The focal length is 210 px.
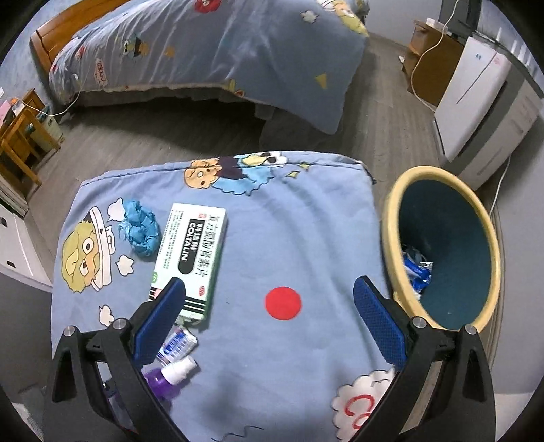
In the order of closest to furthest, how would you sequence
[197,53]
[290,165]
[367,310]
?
[367,310]
[290,165]
[197,53]

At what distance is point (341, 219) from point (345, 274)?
2.58 inches

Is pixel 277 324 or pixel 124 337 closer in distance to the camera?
pixel 124 337

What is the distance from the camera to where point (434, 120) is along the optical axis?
2.278ft

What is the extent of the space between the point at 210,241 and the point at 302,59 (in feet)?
1.193

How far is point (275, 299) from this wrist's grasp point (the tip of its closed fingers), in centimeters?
9.1

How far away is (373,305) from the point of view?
8.5 centimetres

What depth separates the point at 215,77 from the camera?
404mm

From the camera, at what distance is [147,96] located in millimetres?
603

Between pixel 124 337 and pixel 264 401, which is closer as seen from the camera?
pixel 124 337

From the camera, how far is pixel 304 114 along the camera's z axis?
0.411 m

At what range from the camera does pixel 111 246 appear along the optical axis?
0.237 meters

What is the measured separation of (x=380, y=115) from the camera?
71.7 cm

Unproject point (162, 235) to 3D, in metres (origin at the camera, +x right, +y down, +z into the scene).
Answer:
(-0.136, 0.016, 0.243)

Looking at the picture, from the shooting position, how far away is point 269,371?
175 millimetres

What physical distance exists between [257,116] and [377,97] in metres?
0.727

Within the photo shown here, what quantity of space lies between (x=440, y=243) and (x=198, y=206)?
45.4cm

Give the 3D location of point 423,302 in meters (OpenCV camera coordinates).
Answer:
(0.333, 0.173, 0.335)

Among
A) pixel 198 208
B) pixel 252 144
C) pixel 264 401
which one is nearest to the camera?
pixel 264 401

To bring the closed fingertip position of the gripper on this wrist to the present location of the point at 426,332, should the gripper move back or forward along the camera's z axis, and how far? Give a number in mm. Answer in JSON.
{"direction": "back", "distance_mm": 74}

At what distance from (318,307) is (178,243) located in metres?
0.168

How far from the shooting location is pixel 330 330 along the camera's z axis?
19.0 cm

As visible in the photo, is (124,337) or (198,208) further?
(198,208)

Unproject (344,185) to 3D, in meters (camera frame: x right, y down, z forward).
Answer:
(0.098, -0.049, 0.258)

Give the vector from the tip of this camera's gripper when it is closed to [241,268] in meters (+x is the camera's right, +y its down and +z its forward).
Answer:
(-0.031, 0.014, 0.096)

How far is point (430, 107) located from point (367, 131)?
2.278ft

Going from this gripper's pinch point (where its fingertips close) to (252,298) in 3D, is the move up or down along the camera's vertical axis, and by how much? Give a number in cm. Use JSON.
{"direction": "down", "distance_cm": 4.4}
